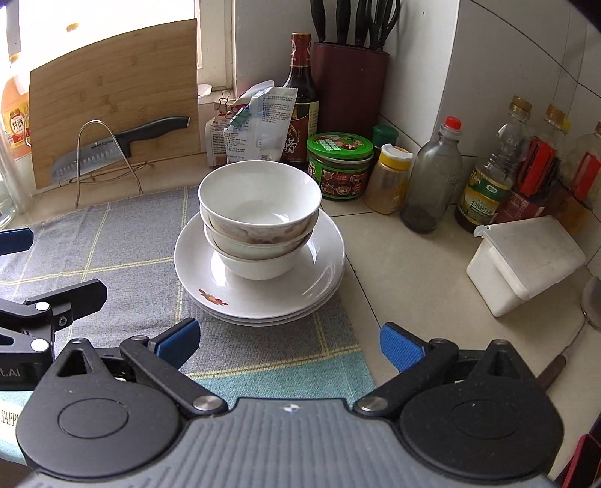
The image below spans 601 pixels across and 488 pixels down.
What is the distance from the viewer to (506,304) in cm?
25.6

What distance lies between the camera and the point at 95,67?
0.303 m

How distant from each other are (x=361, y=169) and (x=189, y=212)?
0.849ft

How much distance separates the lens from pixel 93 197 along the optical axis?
1.374 ft

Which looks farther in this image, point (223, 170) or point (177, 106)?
point (177, 106)

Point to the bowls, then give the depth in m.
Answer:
[259,210], 0.285 m

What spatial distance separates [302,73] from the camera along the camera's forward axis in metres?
0.360

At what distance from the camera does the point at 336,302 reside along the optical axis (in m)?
0.292

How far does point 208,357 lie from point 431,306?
0.251m

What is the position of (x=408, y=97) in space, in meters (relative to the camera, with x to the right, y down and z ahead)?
(0.181, -0.247, 0.350)

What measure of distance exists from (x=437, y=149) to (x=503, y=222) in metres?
0.191

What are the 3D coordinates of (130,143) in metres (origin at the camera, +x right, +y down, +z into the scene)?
(-0.260, -0.187, 0.375)

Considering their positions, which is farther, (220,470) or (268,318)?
(268,318)

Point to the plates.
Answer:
(323, 270)

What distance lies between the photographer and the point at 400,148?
0.366 metres

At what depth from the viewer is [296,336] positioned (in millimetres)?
265

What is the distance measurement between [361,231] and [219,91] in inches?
16.88

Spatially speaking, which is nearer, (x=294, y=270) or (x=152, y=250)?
(x=294, y=270)

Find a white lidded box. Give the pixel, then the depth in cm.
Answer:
(522,259), 24.9 cm

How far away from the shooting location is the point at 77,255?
12.69 inches
